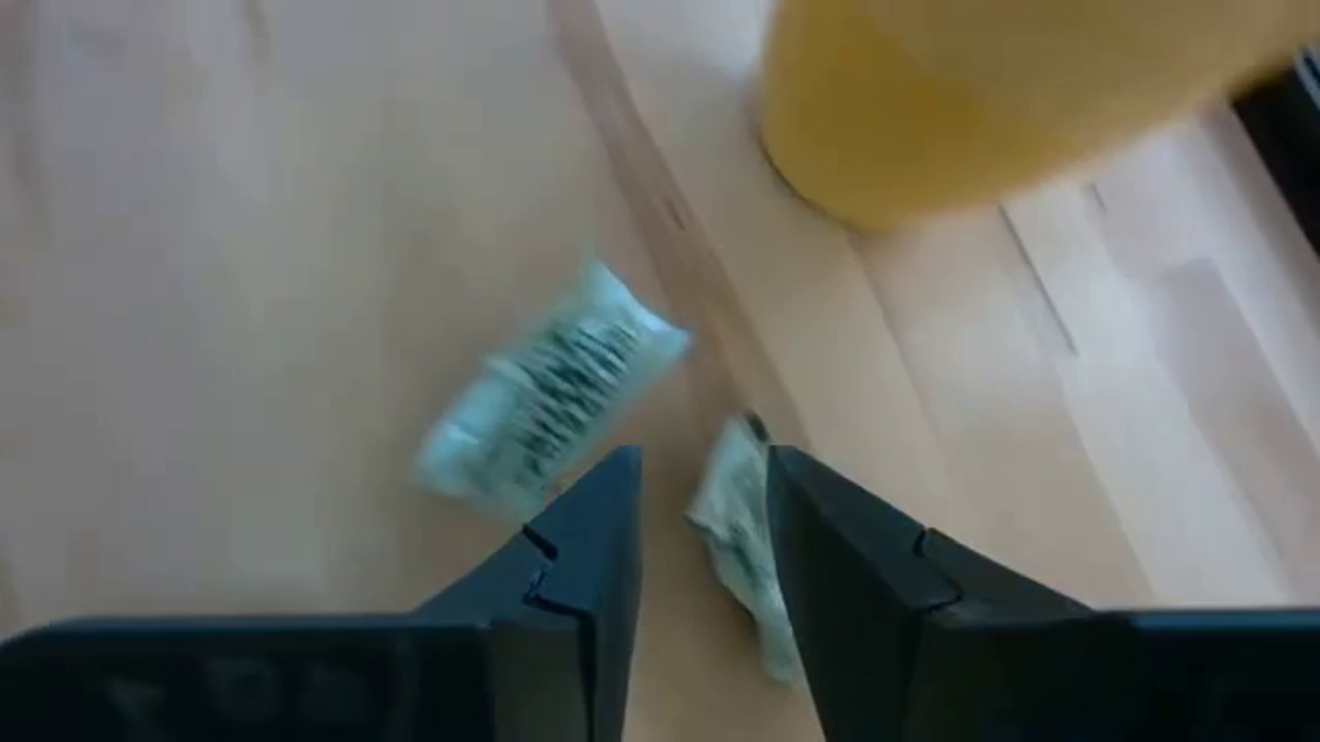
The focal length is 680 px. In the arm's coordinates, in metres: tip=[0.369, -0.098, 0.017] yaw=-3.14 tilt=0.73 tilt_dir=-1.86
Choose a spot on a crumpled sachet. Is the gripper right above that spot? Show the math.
Crumpled sachet: pixel (735, 541)
Going straight down, the gripper lands at: (670, 505)
Error right in the image ≈ 0.011 m
Error up in the image ≈ -0.007 m
Image right, in the arm's axes = (cos(yaw), sin(yaw)) = (cos(-3.14), sin(-3.14)) = (-1.000, -0.002)
Image up, in the arm's axes = (-sin(yaw), cos(yaw)) = (0.002, -1.000)
Move = error right × image right + error up × image up = 0.011 × (-1.000, -0.002) + (-0.007) × (0.002, -1.000) = (-0.011, 0.007) m
New position = tip + move = (0.369, -0.098) + (-0.011, 0.007) = (0.358, -0.091) m
Length of the move = √((-0.011)² + 0.007²) = 0.013 m
Lined up (within 0.02 m)? 0.013 < 0.02, so yes
